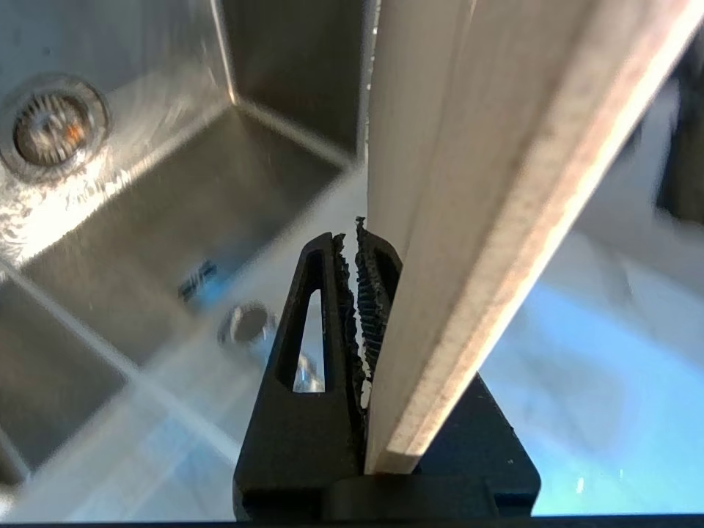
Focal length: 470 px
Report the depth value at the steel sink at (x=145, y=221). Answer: The steel sink at (x=145, y=221) sits about 543 millimetres away.
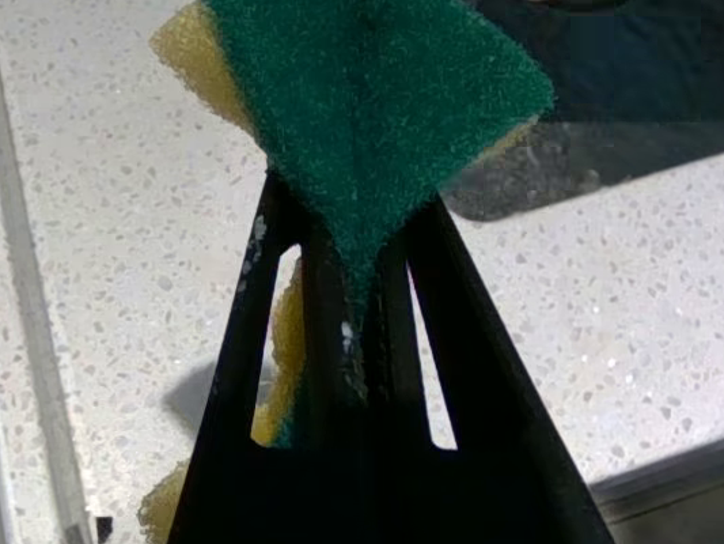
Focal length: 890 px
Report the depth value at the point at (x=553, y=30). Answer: The point at (x=553, y=30) sits about 662 millimetres away.
